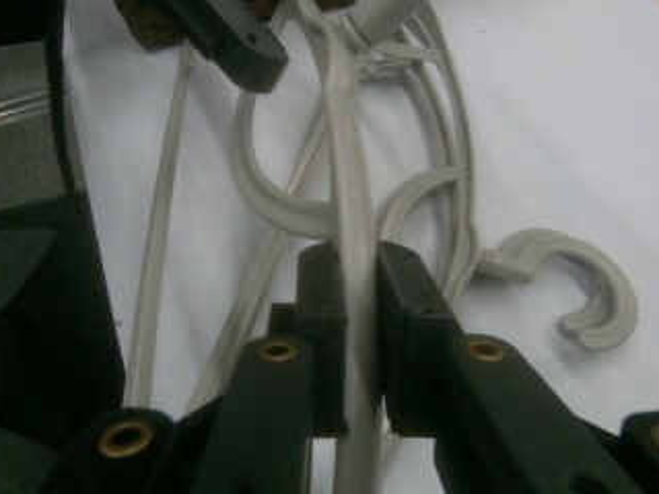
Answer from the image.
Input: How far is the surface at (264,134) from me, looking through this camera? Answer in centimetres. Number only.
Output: 30
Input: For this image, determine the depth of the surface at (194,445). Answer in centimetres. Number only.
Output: 6
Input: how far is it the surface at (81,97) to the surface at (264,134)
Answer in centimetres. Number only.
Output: 14
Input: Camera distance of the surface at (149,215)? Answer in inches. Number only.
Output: 10
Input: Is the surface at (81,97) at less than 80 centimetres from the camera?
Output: yep
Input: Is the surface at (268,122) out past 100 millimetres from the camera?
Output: yep
